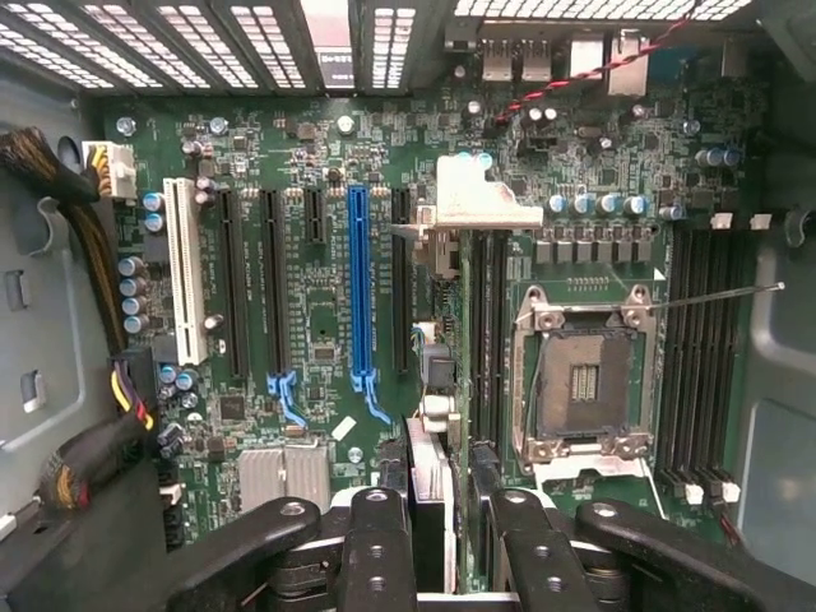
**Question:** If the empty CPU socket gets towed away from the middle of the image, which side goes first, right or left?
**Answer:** right

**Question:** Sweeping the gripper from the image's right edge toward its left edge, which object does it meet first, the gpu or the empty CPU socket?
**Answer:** the empty CPU socket

